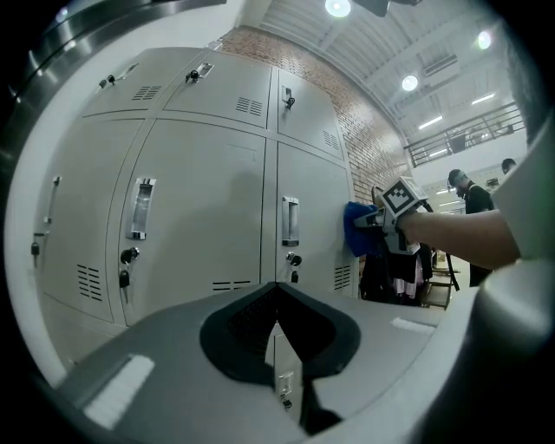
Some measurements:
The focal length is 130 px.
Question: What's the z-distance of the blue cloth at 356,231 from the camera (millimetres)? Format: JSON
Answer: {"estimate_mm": 335}

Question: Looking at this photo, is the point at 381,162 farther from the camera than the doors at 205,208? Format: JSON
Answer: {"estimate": true}

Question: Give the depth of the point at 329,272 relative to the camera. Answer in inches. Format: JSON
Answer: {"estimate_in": 12.3}

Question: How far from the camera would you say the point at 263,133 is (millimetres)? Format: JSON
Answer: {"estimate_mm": 286}

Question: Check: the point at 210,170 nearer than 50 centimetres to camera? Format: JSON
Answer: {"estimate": true}

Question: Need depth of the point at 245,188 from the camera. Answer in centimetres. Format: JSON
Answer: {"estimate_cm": 25.0}

